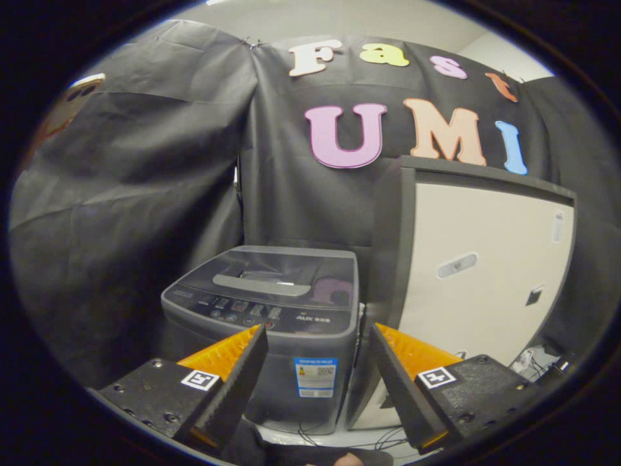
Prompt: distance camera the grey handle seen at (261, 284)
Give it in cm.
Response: 39.6 centimeters.

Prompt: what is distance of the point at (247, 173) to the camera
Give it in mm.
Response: 711 millimeters.

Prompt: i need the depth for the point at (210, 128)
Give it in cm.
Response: 53.9 centimeters.

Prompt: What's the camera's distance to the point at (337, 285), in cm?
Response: 39.7 centimeters.

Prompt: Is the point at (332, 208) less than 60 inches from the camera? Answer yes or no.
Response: Yes.

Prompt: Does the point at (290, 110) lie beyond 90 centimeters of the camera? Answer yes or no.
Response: No.

